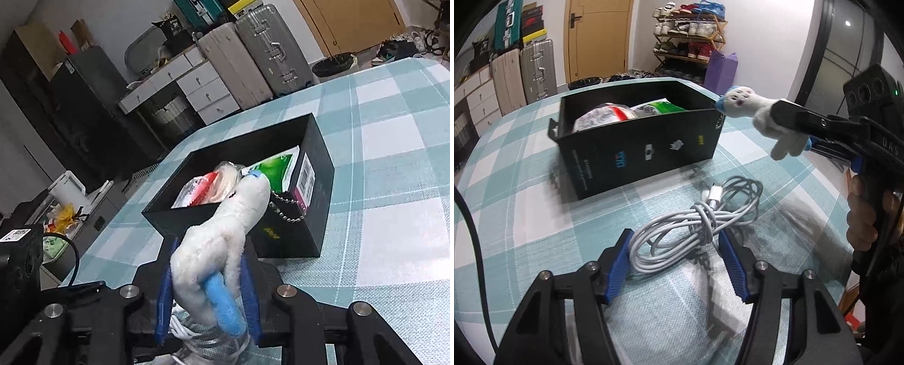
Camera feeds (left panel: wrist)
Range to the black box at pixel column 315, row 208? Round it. Around 20 cm
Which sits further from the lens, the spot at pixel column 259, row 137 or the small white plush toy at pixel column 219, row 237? The spot at pixel column 259, row 137
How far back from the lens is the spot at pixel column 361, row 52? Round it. Around 192 cm
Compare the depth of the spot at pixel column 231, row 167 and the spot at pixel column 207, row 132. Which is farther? The spot at pixel column 207, row 132
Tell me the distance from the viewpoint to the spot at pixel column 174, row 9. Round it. Around 174 cm
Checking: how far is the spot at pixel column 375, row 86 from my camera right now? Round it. Around 36 cm
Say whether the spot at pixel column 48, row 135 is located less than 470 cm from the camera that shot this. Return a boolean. True
